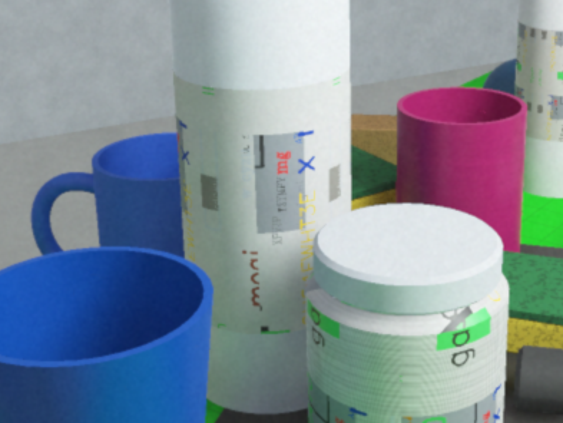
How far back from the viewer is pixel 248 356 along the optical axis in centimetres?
46.7

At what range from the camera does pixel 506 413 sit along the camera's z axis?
46.8cm

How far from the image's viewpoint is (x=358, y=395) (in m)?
0.391

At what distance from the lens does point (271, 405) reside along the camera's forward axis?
0.475 metres

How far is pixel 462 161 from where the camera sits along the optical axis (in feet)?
1.871

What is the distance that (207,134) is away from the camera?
0.434 m

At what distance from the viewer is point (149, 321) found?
14.95 inches

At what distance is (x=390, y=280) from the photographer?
0.372 metres

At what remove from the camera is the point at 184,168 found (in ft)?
1.491
